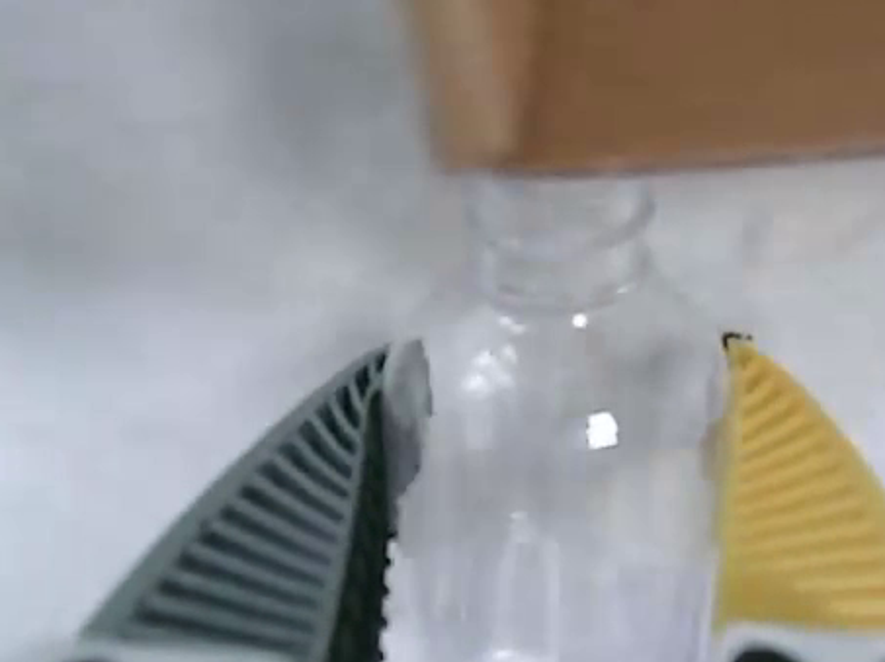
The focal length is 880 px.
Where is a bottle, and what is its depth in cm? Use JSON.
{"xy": [555, 557], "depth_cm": 10.3}
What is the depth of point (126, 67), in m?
0.117
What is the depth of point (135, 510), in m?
0.149
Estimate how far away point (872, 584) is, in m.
0.081
